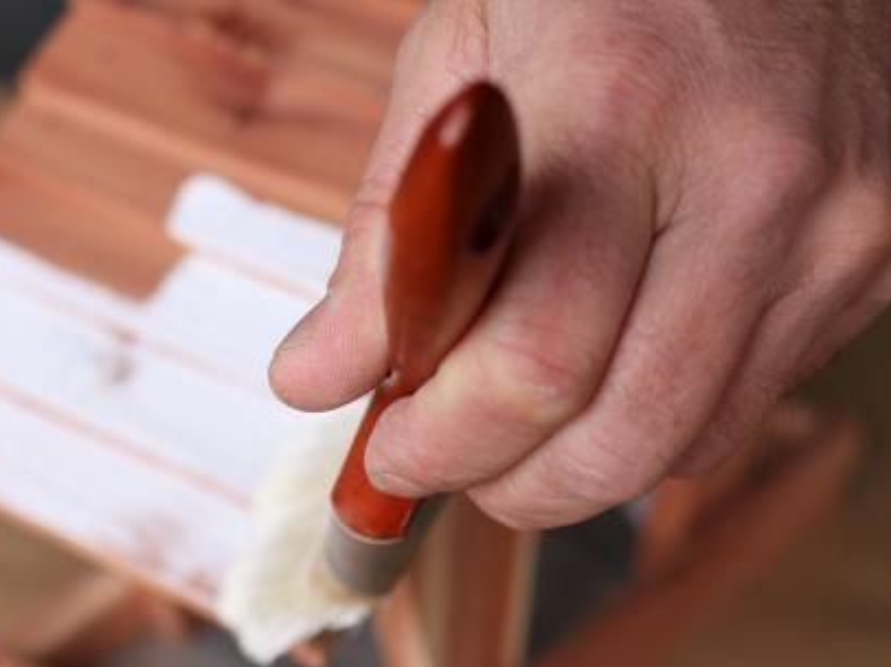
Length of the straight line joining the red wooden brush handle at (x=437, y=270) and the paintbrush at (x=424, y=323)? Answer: 1.6 cm.
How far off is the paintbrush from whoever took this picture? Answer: 46.0 cm.
